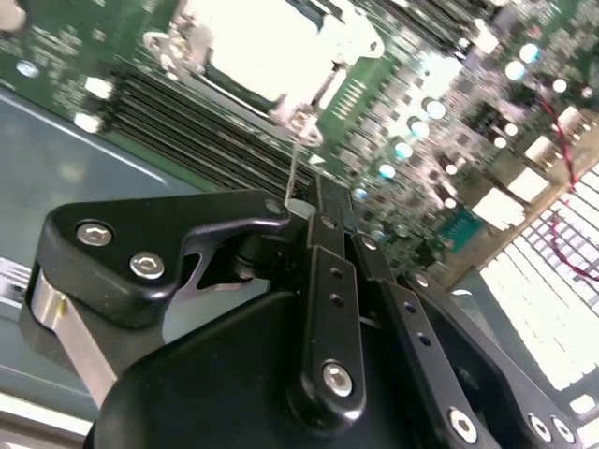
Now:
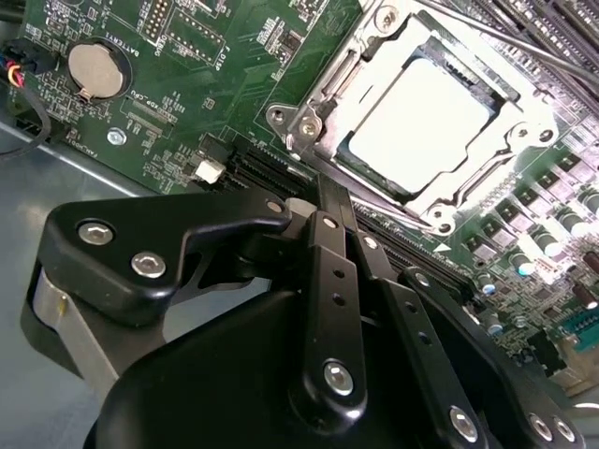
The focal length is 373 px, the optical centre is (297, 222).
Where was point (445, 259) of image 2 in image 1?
[322, 170]
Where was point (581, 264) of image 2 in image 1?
[438, 168]
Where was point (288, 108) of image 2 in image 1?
[162, 36]
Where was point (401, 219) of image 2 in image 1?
[274, 132]
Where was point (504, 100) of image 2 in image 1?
[326, 14]
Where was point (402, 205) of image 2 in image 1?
[269, 116]
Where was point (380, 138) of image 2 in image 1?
[234, 53]
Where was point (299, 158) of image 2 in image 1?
[176, 79]
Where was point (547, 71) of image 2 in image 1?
out of view
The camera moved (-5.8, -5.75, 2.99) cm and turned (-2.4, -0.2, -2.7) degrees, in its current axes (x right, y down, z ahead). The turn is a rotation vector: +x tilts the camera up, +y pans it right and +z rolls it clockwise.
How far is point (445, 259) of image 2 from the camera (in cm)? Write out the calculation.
Match in image 1: (322, 170)
Lens distortion: small
Corrected for the turn = (322, 170) rotated by (2.4, 0.2, 2.7) degrees = (326, 155)
Disparity in x = 326 − 445 = -119 px
Pixels from centre = 326 − 297 = 29 px
Depth = (focal length × move right − pixels from centre × move ahead) ÷ disparity = (373 × (-5.8) − 29 × 2.99) ÷ (-119) = (-2163.4 − 86.71) ÷ (-119) = -2250.11 ÷ (-119) = 18.9 cm
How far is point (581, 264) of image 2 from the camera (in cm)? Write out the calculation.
Match in image 1: (438, 168)
Lens distortion: small
Corrected for the turn = (438, 168) rotated by (2.4, 0.2, 2.7) degrees = (443, 159)
Disparity in x = 443 − 581 = -138 px
Pixels from centre = 443 − 297 = 146 px
Depth = (focal length × move right − pixels from centre × move ahead) ÷ disparity = (373 × (-5.8) − 146 × 2.99) ÷ (-138) = (-2163.4 − 436.54) ÷ (-138) = -2599.94 ÷ (-138) = 18.8 cm
